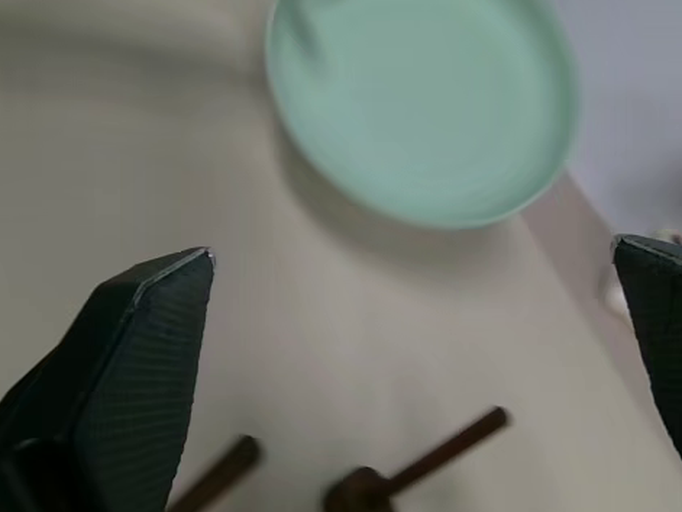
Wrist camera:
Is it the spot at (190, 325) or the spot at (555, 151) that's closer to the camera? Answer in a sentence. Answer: For the spot at (190, 325) versus the spot at (555, 151), closer to the camera is the spot at (190, 325).
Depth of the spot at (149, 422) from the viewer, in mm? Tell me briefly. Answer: The depth at the spot at (149, 422) is 75 millimetres.
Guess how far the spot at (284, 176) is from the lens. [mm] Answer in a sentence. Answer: The distance from the camera to the spot at (284, 176) is 367 millimetres.
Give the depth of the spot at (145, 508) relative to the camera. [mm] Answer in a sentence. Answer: Along the camera's viewing axis, the spot at (145, 508) is 73 millimetres out.
